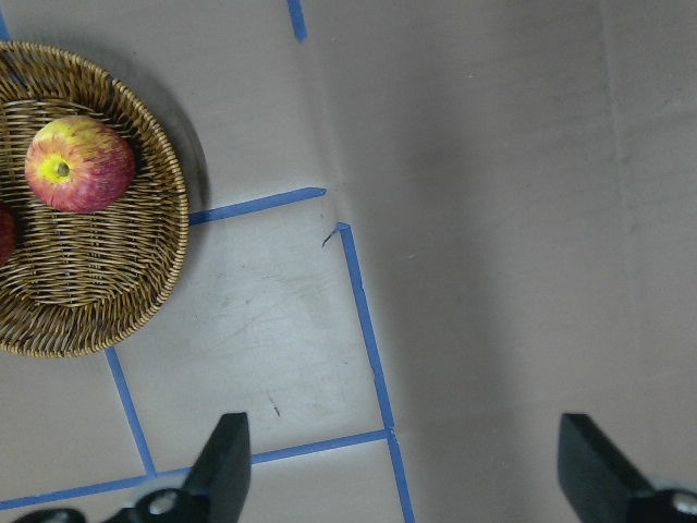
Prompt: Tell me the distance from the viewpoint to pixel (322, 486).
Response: 0.49 meters

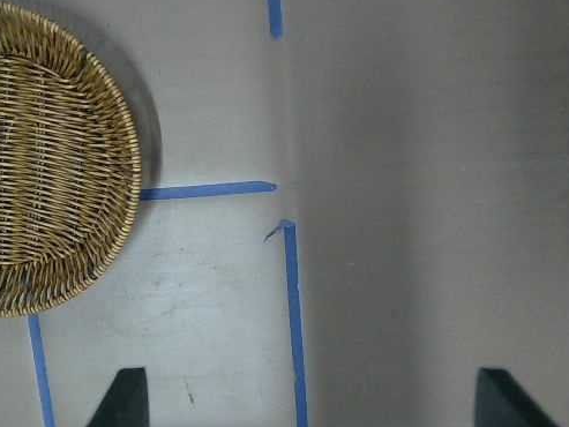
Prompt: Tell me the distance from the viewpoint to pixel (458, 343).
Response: 0.48 meters

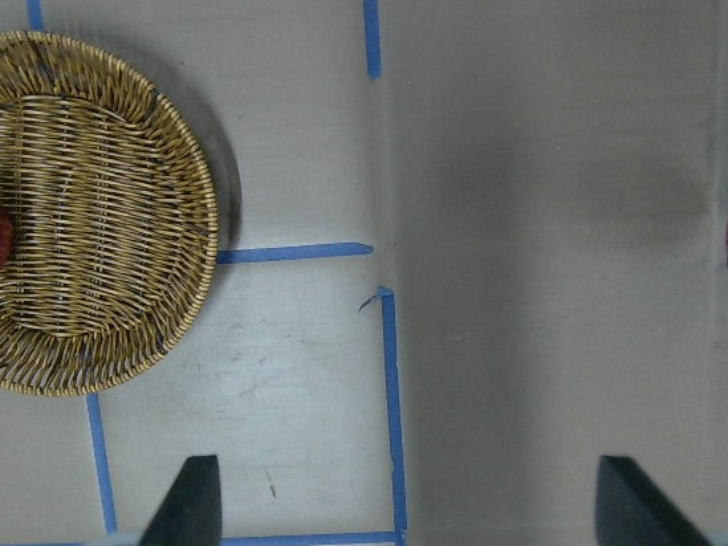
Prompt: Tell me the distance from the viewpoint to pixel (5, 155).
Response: 0.44 meters

